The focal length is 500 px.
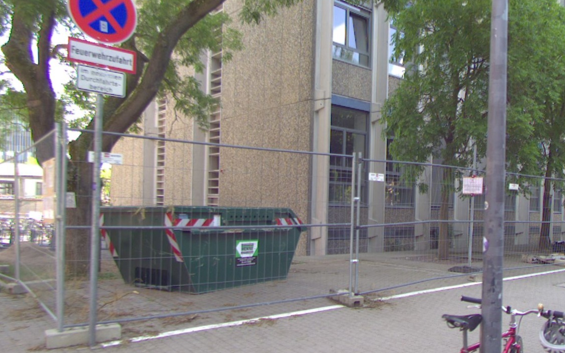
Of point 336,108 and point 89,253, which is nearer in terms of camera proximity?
point 89,253

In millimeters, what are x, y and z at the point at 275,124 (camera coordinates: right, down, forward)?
(-194, -1801, 18570)

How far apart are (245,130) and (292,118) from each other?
124 inches

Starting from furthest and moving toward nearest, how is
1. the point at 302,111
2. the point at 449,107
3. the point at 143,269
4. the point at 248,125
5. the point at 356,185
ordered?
the point at 248,125, the point at 302,111, the point at 449,107, the point at 143,269, the point at 356,185

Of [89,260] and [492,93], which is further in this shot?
[89,260]

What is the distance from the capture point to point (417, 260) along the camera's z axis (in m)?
12.0

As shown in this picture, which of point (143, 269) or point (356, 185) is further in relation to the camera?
point (143, 269)

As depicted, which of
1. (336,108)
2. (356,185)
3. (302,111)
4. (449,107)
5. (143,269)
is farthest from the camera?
(336,108)

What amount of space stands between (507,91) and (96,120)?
462 inches

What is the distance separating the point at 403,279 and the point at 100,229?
493 centimetres

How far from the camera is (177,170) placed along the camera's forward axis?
25445 mm

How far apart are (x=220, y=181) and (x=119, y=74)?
55.4ft

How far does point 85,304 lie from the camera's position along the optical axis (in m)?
6.70

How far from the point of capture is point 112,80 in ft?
16.4

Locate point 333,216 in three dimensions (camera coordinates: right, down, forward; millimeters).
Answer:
(1817, 1339, 17383)

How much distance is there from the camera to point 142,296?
7.12m

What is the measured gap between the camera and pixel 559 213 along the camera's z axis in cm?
2714

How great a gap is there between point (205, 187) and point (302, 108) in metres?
7.46

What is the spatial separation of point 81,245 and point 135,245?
3719mm

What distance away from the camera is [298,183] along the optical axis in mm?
17259

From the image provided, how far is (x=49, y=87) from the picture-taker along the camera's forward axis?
1765 cm

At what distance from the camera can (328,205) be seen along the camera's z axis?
17256 millimetres

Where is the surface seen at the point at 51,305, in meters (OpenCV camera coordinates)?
(-2.85, 1.57, 6.64)
